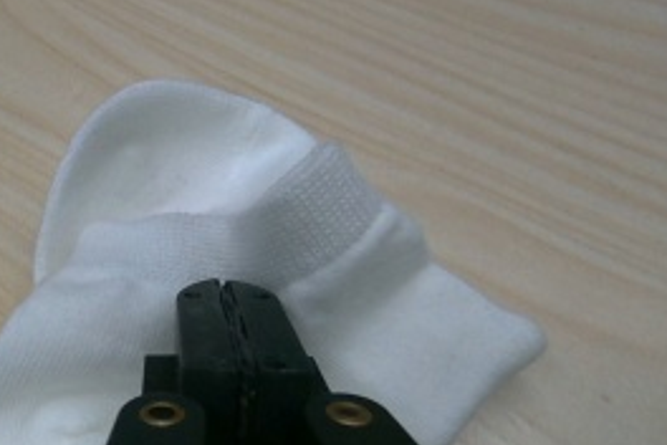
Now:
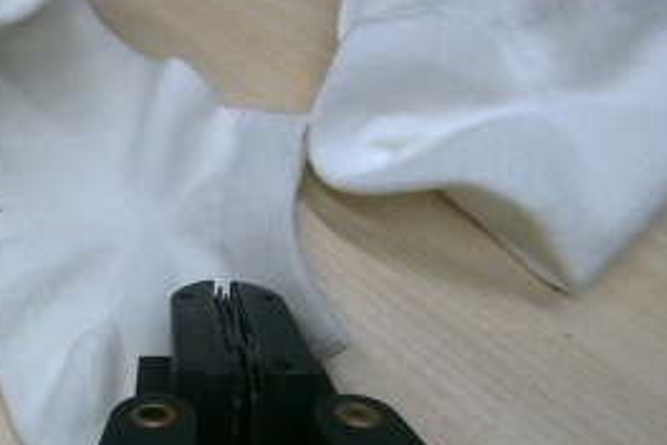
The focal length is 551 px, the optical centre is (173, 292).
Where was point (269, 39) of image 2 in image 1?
out of view
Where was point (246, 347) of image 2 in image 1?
on the gripper
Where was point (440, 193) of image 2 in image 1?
out of view
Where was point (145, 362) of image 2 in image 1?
on the gripper
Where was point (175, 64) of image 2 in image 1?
out of view
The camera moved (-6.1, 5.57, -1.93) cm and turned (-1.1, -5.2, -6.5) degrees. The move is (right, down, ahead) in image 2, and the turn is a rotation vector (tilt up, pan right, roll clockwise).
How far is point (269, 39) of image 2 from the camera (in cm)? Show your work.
Match in image 1: out of view, so can't triangulate
Estimated depth ≈ 15.7 cm
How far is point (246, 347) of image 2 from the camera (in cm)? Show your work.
Match in image 1: it moves with the camera, so can't triangulate
Estimated depth ≈ 8.1 cm
